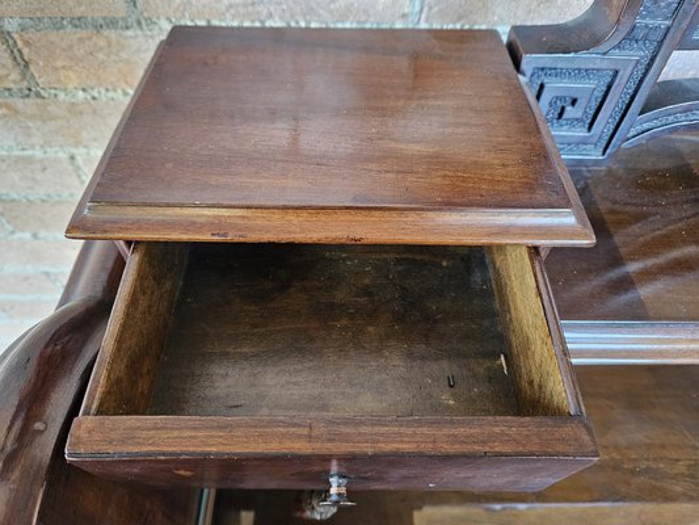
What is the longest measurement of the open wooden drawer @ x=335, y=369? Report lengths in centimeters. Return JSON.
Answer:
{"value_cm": 22.5}
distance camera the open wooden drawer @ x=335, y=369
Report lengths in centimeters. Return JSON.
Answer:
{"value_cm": 36.1}
